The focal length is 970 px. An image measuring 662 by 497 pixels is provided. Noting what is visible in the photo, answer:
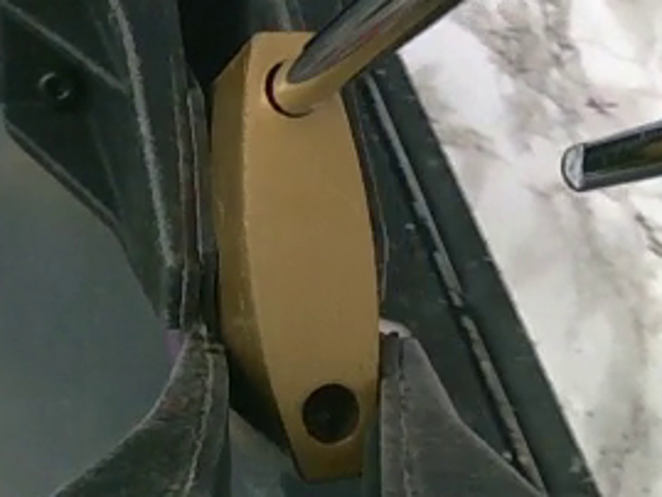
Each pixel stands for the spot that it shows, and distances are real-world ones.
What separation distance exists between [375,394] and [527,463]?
0.296 meters

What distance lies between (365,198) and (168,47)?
4.2 cm

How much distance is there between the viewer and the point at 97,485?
9.0 cm

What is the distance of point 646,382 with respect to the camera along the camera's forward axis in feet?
1.202

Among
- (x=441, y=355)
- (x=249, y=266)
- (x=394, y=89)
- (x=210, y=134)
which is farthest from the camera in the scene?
(x=394, y=89)

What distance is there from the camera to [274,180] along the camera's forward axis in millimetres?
121

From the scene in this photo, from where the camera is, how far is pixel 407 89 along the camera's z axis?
49.6 centimetres

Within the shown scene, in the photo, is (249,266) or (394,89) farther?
(394,89)

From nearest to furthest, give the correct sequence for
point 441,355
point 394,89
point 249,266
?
1. point 249,266
2. point 441,355
3. point 394,89

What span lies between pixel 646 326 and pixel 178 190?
0.279m

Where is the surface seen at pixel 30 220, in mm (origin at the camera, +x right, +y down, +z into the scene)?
(-229, -22, 745)

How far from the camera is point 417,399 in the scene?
112mm

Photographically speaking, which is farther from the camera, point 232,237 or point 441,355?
point 441,355

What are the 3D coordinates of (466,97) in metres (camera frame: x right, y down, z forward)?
(0.066, -0.074, 0.467)

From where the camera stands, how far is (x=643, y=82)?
15.71 inches

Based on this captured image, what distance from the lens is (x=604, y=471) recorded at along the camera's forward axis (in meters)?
0.370

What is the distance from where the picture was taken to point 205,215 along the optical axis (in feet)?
0.445

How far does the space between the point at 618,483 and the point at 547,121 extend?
0.161m

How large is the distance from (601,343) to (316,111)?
29.1cm

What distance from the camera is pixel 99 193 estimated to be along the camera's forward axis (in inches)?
6.54

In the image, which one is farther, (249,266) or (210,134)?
(210,134)

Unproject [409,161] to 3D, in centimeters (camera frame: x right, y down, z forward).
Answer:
(4.0, -4.4, 48.6)
